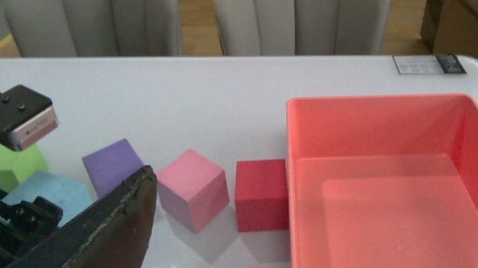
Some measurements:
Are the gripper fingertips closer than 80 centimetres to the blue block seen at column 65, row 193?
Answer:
Yes
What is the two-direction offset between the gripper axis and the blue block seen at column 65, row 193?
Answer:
Left: 23.1 centimetres, then down: 22.0 centimetres
